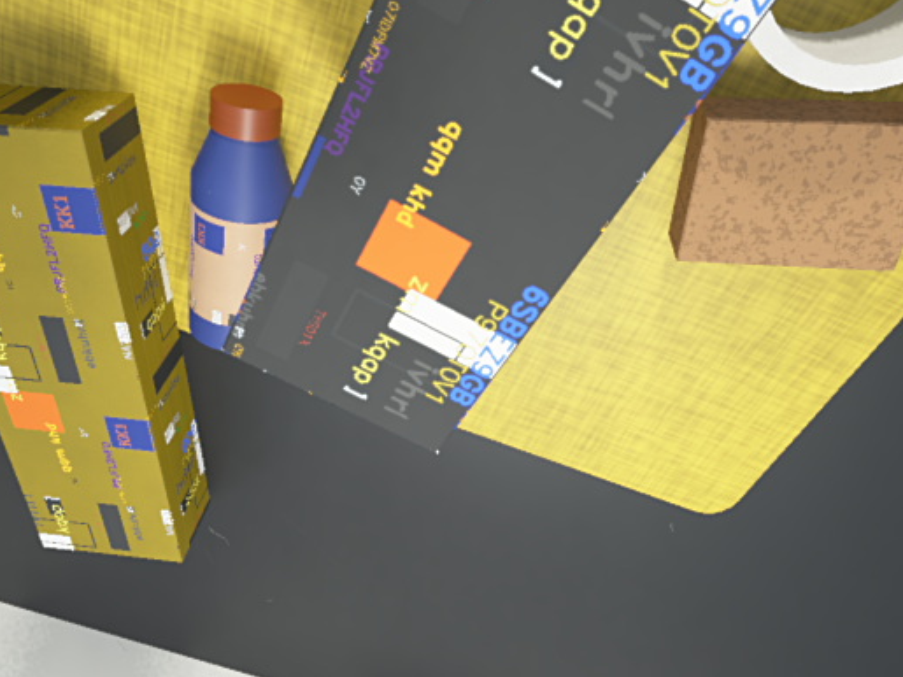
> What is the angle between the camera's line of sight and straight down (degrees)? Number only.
33
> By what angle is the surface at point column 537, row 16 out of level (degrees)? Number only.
0
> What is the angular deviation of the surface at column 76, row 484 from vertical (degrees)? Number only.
90
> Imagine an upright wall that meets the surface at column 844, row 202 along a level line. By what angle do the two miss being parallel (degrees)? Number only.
90
